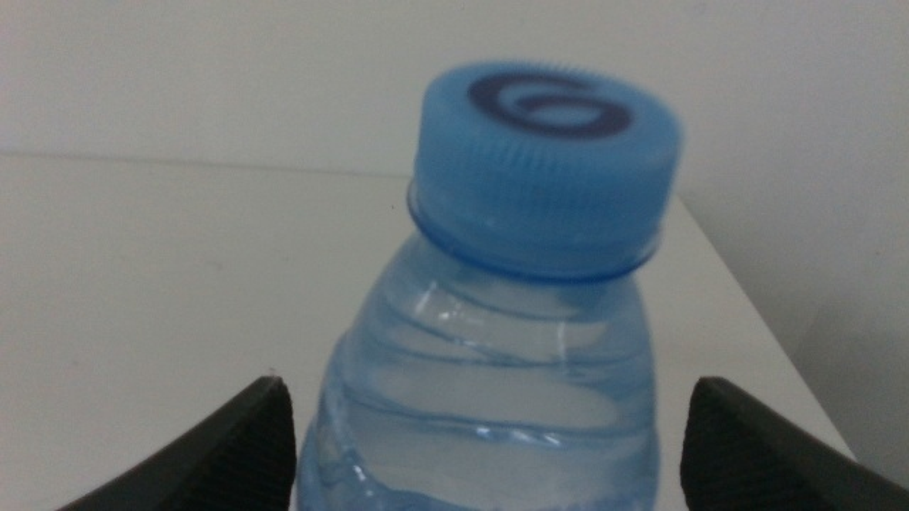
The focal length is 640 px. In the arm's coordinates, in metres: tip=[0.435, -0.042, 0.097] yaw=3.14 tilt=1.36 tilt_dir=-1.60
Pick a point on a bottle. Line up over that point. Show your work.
Bottle: pixel (485, 413)
Where the gripper would land: below the image
Gap right in the image: about 0.015 m
Gap up in the image: about 0.091 m
Image right, in the arm's axes = (cos(yaw), sin(yaw)) = (cos(3.14), sin(3.14)) = (-1.000, 0.002)
Image up, in the arm's axes = (-sin(yaw), cos(yaw)) = (-0.002, -1.000)
Move = gap right * image right + gap up * image up = 0.015 * (-1.000, 0.002) + 0.091 * (-0.002, -1.000) = (-0.015, -0.091) m
Target = tip + move = (0.435, -0.042) + (-0.015, -0.091) = (0.420, -0.133) m
Length of the move = sqrt((-0.015)^2 + (-0.091)^2) = 0.092 m
Lined up before moving (within 0.02 m)? 0.092 >= 0.02, so no
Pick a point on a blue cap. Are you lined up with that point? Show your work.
Blue cap: pixel (547, 154)
Where the gripper would land: below the image
Gap right in the image: about 0.053 m
Gap up in the image: about 0.261 m
Image right, in the arm's axes = (cos(yaw), sin(yaw)) = (cos(3.14), sin(3.14)) = (-1.000, 0.002)
Image up, in the arm's axes = (-sin(yaw), cos(yaw)) = (-0.002, -1.000)
Move = gap right * image right + gap up * image up = 0.053 * (-1.000, 0.002) + 0.261 * (-0.002, -1.000) = (-0.054, -0.261) m
Target = tip + move = (0.435, -0.042) + (-0.054, -0.261) = (0.381, -0.303) m
Length of the move = sqrt((-0.054)^2 + (-0.261)^2) = 0.267 m
Lined up (within 0.02 m)? 0.267 >= 0.02, so no
